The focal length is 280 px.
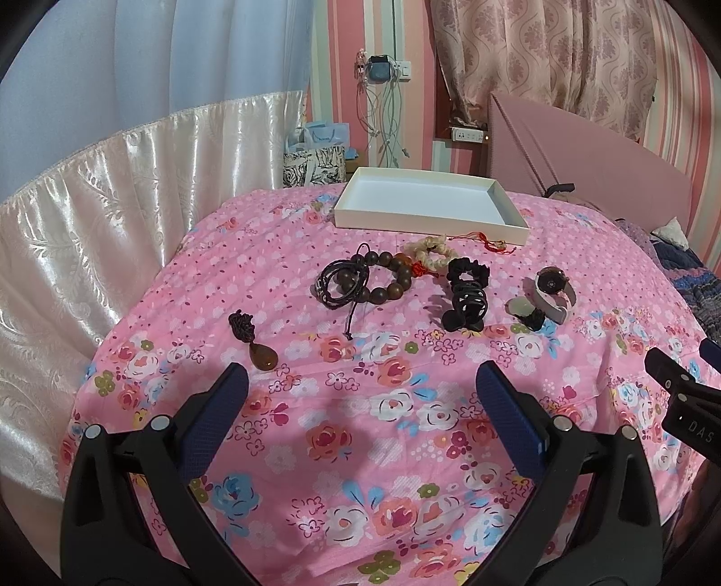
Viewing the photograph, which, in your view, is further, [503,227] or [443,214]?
[443,214]

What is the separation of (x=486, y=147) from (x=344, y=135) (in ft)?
2.053

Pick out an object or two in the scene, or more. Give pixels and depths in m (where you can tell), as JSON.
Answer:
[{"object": "watch", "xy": [554, 293], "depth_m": 0.317}, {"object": "black hair clip", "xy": [467, 302], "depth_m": 0.260}, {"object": "white tray", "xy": [428, 203], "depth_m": 0.525}, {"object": "pink bedspread", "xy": [361, 451], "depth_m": 0.188}, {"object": "black cord", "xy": [338, 284]}, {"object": "brown pendant", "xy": [259, 350], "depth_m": 0.263}]

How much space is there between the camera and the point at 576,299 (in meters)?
0.269

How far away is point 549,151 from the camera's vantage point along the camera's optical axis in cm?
93.3

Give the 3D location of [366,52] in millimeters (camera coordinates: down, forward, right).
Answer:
(-968, 845, 27)

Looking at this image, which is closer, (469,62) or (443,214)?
(443,214)

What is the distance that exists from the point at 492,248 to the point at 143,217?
55.5cm

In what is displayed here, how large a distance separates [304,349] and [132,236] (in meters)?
0.320

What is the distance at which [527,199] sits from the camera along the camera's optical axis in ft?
1.820

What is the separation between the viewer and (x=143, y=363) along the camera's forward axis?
0.235m

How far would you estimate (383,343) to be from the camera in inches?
10.70

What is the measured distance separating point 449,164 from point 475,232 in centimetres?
91.5

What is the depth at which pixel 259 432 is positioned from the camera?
19.9 centimetres

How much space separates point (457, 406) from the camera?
211mm

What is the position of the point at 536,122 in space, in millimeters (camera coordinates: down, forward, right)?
(-728, 883, 781)

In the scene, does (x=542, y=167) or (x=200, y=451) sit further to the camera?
(x=542, y=167)

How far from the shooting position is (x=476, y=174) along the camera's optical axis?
1.180 metres
